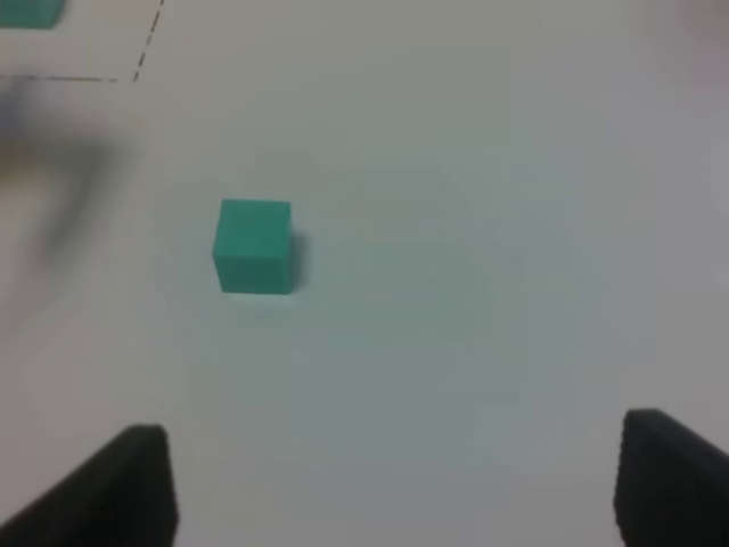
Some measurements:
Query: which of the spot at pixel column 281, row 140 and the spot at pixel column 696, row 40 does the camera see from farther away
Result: the spot at pixel column 696, row 40
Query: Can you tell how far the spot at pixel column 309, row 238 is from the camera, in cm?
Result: around 43.0 cm
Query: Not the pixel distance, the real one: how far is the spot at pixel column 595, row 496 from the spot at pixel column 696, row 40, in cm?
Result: around 40.3 cm
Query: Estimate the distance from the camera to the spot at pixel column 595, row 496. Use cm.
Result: around 34.5 cm
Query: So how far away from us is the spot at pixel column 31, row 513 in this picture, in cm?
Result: around 8.9 cm
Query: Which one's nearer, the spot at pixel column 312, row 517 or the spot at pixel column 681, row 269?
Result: the spot at pixel column 312, row 517
